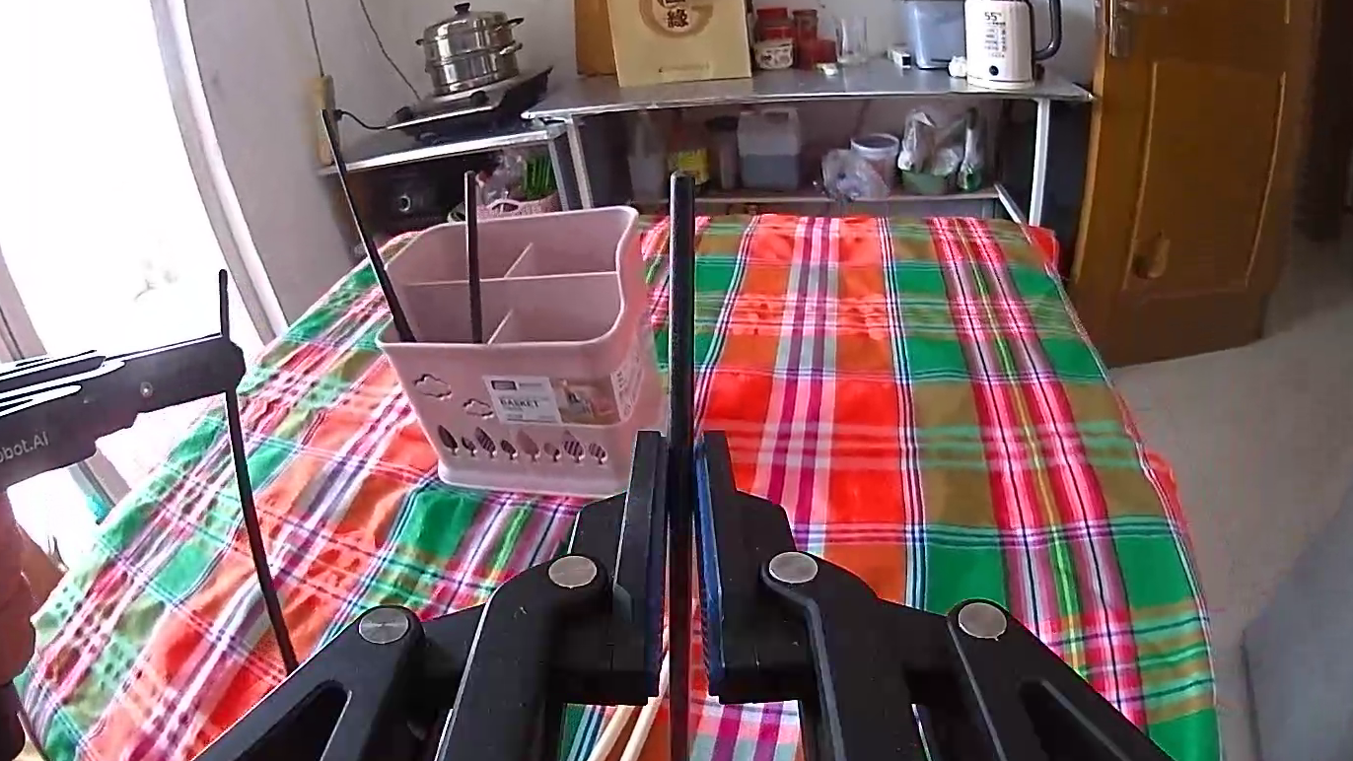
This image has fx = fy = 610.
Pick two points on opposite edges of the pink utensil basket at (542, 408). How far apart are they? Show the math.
Actual size ≈ 17.0 cm
Edges: (500, 218), (540, 491)
Apparent size = √((540 - 500)² + (491 - 218)²) = 276 px
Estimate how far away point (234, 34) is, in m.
1.066
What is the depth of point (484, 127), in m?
1.308
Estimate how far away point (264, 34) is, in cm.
115.0
